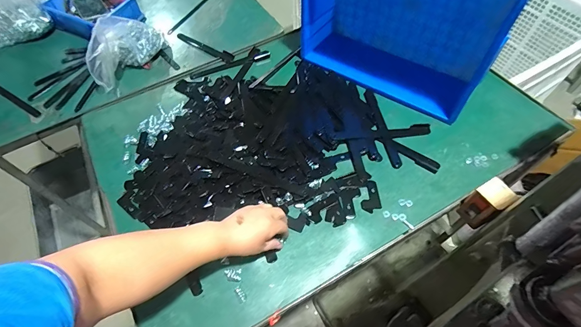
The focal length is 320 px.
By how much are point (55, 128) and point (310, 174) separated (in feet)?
1.992

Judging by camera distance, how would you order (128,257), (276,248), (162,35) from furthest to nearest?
(162,35), (276,248), (128,257)

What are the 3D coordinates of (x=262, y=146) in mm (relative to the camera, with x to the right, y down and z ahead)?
(-58, -35, 654)

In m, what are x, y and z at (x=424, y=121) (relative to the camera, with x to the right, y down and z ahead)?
(0.289, -0.092, 0.700)

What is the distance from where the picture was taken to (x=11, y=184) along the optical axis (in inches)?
52.54

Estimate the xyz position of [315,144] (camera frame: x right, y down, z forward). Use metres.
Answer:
(0.051, -0.040, 0.670)

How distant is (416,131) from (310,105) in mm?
231

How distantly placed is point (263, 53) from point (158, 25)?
1.093ft

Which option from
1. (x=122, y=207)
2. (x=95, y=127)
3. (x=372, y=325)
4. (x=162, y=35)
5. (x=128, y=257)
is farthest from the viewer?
(x=372, y=325)

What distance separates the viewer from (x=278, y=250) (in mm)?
565

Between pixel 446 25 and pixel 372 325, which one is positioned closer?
pixel 446 25

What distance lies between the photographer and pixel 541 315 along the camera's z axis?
0.140 m

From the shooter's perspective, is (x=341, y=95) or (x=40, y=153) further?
(x=40, y=153)

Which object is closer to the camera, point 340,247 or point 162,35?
point 340,247

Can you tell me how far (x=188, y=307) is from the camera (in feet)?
1.712

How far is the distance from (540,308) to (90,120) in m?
0.844

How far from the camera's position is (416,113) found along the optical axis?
0.713m

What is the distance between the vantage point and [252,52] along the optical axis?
81.6 centimetres

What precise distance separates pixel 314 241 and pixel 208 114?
1.196ft

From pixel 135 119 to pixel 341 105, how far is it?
0.473 m

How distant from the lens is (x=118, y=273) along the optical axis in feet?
1.191

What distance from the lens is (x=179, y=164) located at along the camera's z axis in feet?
2.117

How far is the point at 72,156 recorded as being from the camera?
4.256 ft
